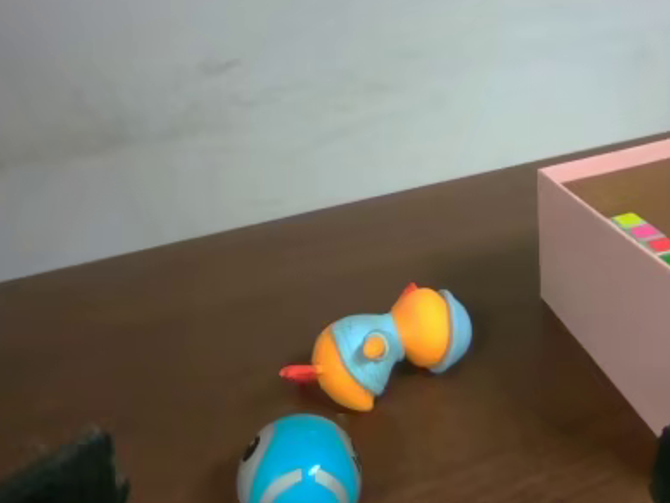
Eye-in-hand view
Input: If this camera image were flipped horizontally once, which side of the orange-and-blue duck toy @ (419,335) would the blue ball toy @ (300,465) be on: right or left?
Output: right
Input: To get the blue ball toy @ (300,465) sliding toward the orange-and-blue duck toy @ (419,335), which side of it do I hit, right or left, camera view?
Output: left
